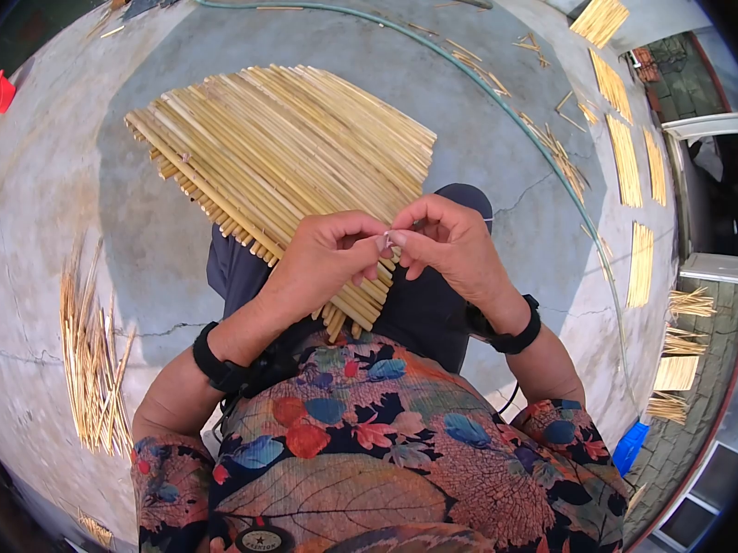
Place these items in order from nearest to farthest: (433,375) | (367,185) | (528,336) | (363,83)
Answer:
(528,336), (433,375), (367,185), (363,83)

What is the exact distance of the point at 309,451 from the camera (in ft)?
0.580

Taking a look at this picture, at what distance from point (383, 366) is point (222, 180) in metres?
0.264

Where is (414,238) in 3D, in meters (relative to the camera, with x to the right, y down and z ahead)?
(0.037, -0.031, 0.232)

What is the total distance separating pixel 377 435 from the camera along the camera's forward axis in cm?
19.9

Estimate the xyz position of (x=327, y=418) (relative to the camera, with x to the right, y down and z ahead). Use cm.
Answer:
(-3.3, 11.7, 21.0)

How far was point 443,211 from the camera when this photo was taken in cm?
22.5

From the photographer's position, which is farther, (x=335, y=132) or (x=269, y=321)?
(x=335, y=132)

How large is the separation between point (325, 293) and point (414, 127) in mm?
658

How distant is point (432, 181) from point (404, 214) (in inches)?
25.30

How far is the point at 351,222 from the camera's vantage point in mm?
226

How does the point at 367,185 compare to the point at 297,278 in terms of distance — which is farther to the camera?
the point at 367,185

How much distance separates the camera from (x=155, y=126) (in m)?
0.210

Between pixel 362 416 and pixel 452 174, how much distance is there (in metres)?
0.788

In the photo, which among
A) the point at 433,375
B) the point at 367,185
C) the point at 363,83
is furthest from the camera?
the point at 363,83

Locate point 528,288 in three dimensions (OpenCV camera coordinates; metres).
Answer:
(0.587, 0.044, 0.928)

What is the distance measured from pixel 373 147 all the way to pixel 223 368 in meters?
0.465

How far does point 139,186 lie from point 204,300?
0.427m

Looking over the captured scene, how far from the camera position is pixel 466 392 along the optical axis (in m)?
0.251

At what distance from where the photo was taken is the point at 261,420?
0.669 ft

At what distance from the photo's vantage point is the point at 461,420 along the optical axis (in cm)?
21.2

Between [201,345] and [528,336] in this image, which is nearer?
[201,345]

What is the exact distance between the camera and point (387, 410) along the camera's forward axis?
22.8 cm
